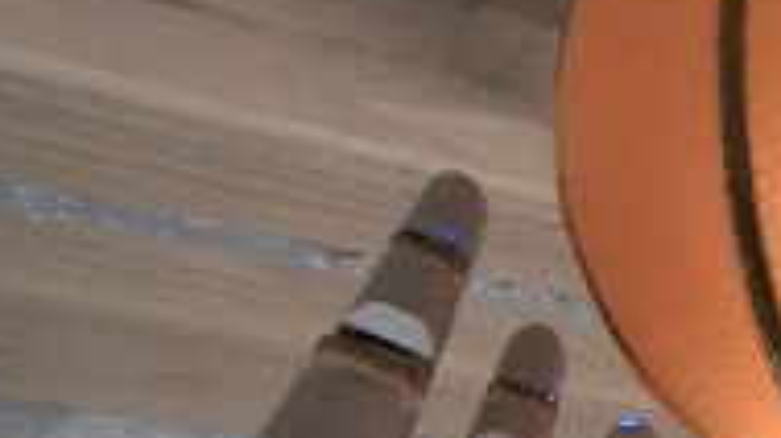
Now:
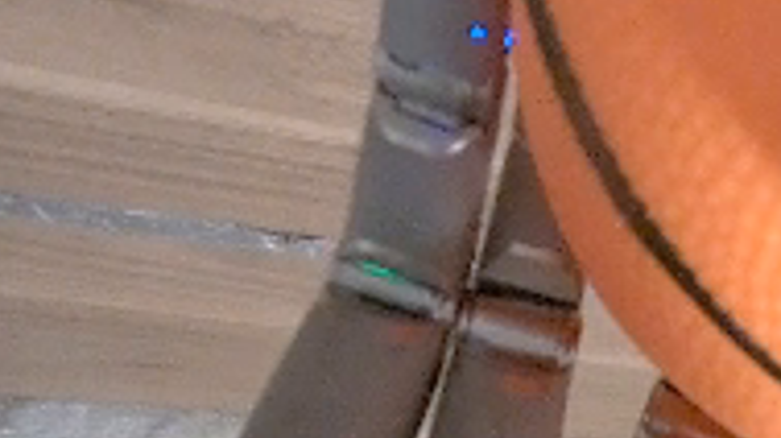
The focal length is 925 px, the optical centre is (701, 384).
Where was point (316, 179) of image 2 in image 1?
[367, 197]
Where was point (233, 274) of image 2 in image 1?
[279, 290]
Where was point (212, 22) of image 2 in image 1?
[287, 38]
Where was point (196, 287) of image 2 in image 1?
[244, 301]
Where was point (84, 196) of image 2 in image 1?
[150, 203]
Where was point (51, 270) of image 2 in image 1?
[110, 277]
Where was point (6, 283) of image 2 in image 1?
[66, 287]
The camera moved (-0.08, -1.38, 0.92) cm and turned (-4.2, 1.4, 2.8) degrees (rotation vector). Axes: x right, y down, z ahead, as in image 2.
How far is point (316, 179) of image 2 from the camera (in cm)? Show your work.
In image 1: (367, 197)
Lens distortion: small, but non-square pixels can throw off triangulation
Depth ≈ 27.6 cm
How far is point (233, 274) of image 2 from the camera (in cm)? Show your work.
In image 1: (279, 290)
Lens distortion: small, but non-square pixels can throw off triangulation
Depth ≈ 34.3 cm
